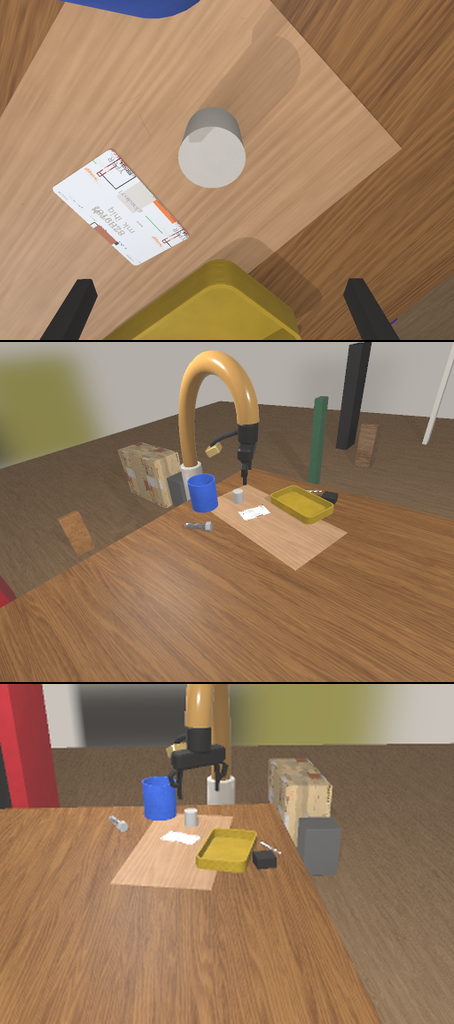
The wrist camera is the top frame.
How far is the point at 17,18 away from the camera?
144 mm

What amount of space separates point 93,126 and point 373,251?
227 mm

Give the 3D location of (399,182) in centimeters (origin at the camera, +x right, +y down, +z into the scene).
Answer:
(12.2, 0.9, 19.6)

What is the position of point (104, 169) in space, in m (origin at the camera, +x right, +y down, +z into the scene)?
(-0.081, -0.001, 0.182)

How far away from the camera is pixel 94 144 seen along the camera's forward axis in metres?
0.175

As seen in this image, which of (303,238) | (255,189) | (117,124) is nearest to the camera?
(117,124)

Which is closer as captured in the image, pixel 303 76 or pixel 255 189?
pixel 303 76

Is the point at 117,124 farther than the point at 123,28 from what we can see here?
Yes

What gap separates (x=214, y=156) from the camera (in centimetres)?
13.9

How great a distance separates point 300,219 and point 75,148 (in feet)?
0.535

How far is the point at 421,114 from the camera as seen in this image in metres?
0.174

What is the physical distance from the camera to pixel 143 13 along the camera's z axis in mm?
112

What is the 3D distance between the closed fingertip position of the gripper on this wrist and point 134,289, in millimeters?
154

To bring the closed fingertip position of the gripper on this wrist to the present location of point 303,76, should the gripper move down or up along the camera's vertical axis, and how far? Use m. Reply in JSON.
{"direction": "up", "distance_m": 0.102}

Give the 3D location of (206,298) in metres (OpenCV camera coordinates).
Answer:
(-0.018, 0.110, 0.236)

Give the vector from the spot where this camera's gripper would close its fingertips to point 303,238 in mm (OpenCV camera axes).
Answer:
(61, 6, 105)

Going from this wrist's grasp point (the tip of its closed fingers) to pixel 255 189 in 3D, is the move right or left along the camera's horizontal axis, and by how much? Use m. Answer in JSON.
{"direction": "right", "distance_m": 0.022}

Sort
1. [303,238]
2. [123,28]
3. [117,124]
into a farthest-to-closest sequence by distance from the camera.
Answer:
[303,238], [117,124], [123,28]

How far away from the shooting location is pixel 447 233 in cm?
21.8

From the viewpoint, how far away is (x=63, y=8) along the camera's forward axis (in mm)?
142

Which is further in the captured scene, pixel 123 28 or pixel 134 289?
pixel 134 289

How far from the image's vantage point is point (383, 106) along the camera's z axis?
0.171m

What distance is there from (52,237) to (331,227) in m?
0.209

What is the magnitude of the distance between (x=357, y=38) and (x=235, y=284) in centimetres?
17.9

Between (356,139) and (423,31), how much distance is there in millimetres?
67

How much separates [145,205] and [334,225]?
0.142 metres

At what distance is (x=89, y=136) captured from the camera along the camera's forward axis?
0.172 meters
